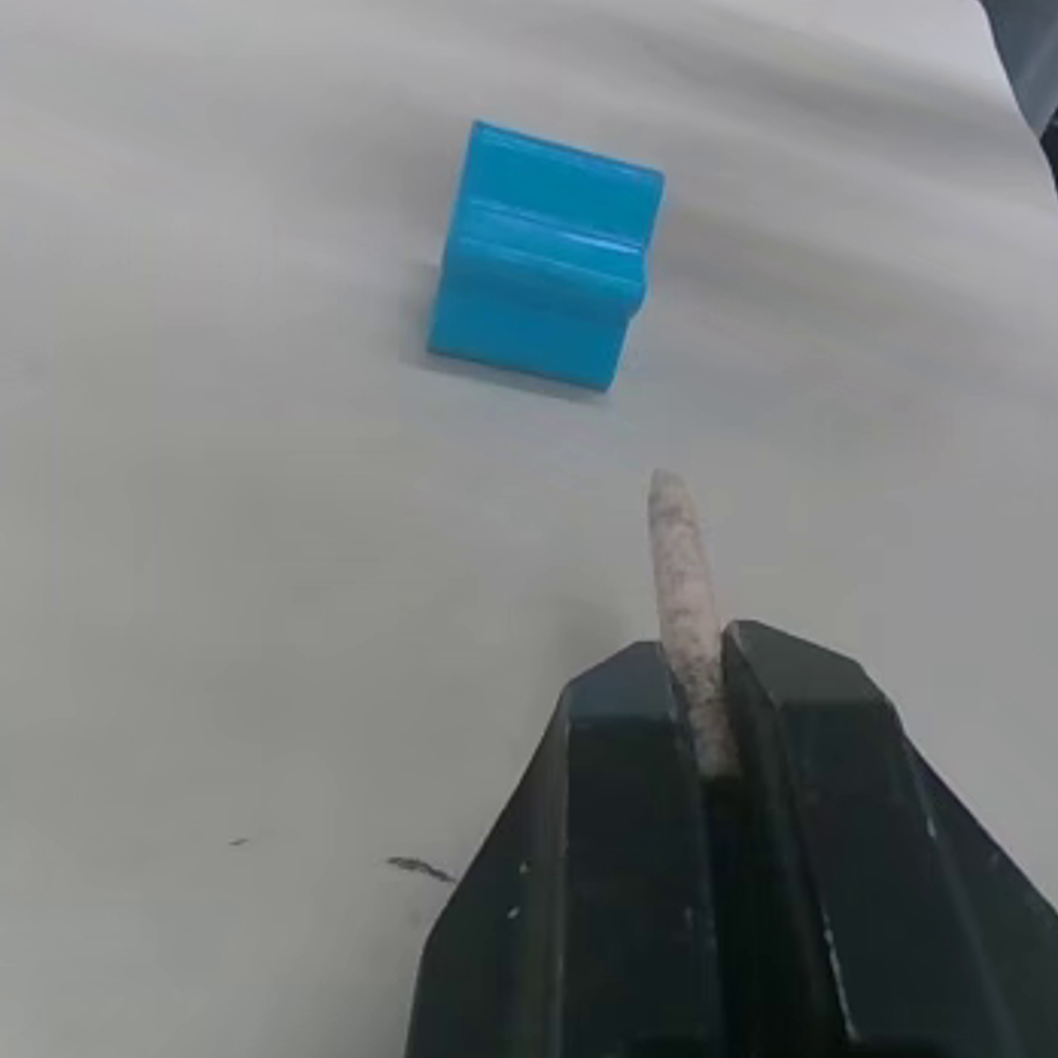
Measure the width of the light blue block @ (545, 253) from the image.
2.8 cm.
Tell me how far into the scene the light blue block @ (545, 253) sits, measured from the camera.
16.6 cm.
